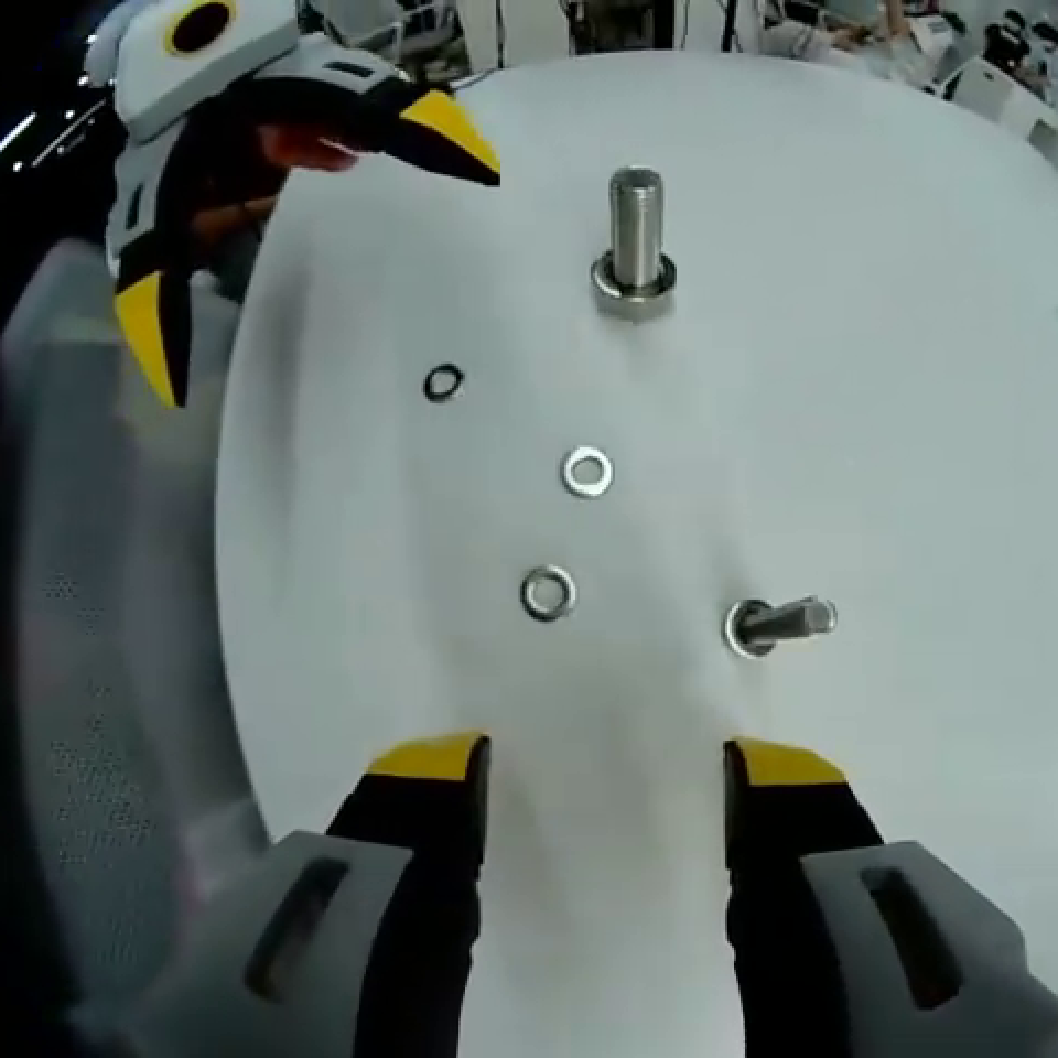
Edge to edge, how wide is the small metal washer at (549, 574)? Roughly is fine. 2 cm.
